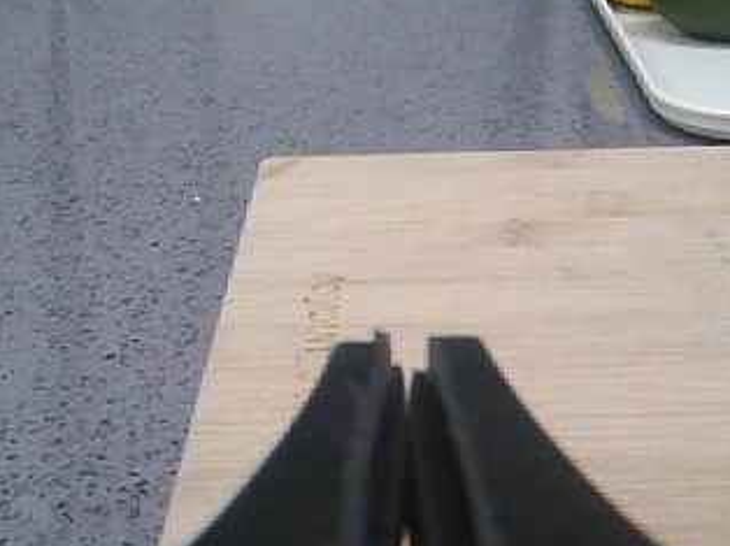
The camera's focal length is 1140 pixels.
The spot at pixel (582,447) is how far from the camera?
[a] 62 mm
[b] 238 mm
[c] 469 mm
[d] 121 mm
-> [b] 238 mm
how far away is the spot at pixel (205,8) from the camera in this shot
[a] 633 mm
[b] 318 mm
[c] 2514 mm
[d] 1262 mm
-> [a] 633 mm
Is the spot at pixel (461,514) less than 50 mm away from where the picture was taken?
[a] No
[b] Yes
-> [a] No
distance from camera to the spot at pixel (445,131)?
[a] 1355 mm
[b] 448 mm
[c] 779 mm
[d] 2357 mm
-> [b] 448 mm
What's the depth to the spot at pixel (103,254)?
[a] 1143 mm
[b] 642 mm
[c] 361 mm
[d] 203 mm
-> [c] 361 mm
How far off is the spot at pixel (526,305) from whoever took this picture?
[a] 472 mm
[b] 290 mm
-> [b] 290 mm
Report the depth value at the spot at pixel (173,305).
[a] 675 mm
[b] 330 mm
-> [b] 330 mm
